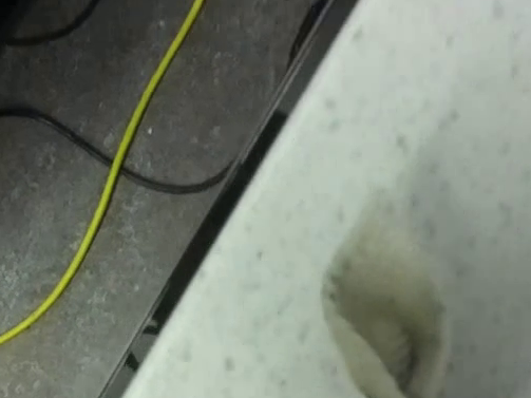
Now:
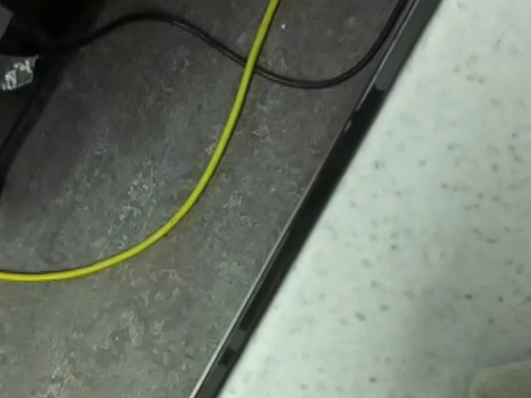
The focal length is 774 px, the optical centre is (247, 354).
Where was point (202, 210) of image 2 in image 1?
[65, 305]
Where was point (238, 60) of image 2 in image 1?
[104, 161]
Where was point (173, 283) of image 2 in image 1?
[34, 375]
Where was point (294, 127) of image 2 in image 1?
[158, 228]
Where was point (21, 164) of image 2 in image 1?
out of view
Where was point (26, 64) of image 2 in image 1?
out of view
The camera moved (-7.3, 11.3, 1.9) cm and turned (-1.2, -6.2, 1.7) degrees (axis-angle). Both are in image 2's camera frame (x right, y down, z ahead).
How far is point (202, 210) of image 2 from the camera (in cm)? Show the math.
Same point in image 1: (65, 305)
Lens distortion: small
With the camera's turn undone = (65, 305) rotated by (1.2, 6.2, -1.7) degrees = (150, 294)
Disparity in y = 294 - 210 = 84 px
Pixels from centre = 294 - 354 = -60 px
Depth = (focal length * move down - pixels from centre * move ahead) / disparity = (774 * 11.3 - (-60) * 1.9) / 84 = (8746.2 - (-114)) / 84 = 8860.2 / 84 = 105.5 cm
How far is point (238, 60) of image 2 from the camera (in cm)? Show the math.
Same point in image 1: (104, 161)
Lens distortion: small
With the camera's turn undone = (104, 161) rotated by (1.2, 6.2, -1.7) degrees = (183, 150)
Disparity in y = 150 - 60 = 90 px
Pixels from centre = 150 - 354 = -204 px
Depth = (focal length * move down - pixels from centre * move ahead) / disparity = (774 * 11.3 - (-204) * 1.9) / 90 = (8746.2 - (-387.6)) / 90 = 9133.8 / 90 = 101.5 cm
